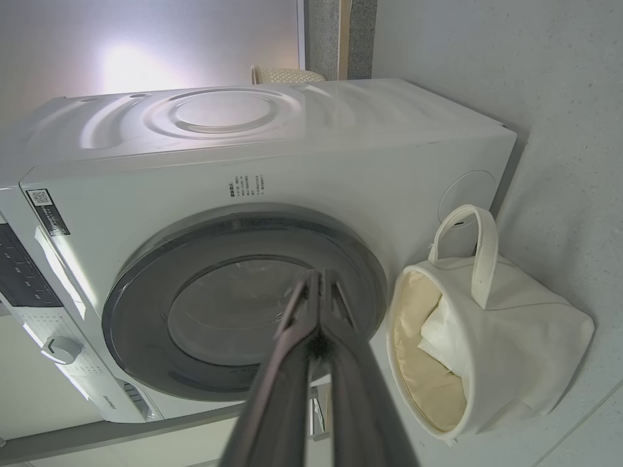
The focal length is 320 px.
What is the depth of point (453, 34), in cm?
69.3
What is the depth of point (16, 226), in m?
0.38
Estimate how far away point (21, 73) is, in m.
0.98
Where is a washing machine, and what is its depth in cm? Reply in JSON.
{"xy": [143, 215], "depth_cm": 42.1}
